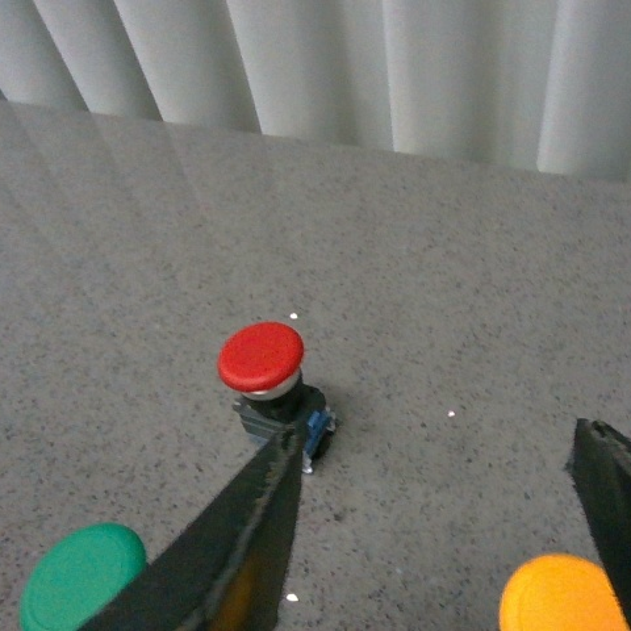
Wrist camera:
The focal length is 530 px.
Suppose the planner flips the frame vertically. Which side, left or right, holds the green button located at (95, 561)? Left
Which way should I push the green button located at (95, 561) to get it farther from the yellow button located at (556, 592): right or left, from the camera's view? Left
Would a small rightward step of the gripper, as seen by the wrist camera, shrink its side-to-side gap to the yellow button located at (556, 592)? Yes
